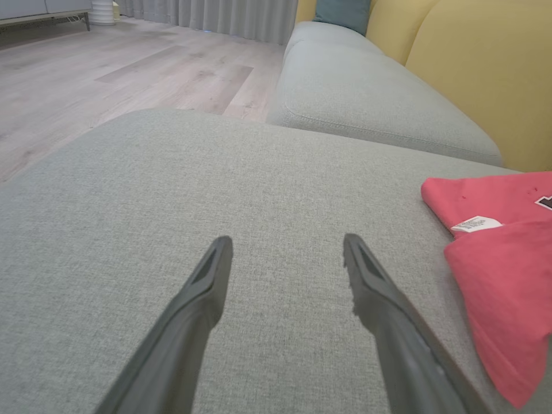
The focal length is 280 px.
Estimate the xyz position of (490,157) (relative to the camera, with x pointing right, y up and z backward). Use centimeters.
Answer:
(49.0, 11.5, -61.8)

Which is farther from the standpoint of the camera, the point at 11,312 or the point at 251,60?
the point at 251,60

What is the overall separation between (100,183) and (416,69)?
144.7 cm

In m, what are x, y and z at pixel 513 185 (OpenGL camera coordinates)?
(0.250, 0.023, -0.281)

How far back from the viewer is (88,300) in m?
0.17

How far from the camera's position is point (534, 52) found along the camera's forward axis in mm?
642

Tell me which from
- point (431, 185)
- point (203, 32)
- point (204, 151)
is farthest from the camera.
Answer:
point (203, 32)

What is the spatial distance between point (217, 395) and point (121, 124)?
1.193ft

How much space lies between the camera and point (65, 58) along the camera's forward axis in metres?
1.74

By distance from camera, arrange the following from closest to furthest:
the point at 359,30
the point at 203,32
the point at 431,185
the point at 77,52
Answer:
the point at 431,185
the point at 77,52
the point at 359,30
the point at 203,32

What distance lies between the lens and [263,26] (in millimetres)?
3255

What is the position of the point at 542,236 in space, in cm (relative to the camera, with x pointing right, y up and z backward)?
(18.9, -2.1, -18.6)

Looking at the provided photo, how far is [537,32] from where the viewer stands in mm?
644

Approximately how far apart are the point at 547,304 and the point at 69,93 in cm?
173.0

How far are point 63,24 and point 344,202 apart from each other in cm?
335.6

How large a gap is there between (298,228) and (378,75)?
806 millimetres

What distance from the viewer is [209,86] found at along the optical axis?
5.607ft

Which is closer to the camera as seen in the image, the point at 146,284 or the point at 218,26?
the point at 146,284

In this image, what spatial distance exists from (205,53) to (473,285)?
8.681ft

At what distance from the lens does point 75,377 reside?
0.471 feet

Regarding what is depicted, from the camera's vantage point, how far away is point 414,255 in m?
0.23

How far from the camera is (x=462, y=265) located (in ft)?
0.62

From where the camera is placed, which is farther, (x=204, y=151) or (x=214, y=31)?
(x=214, y=31)
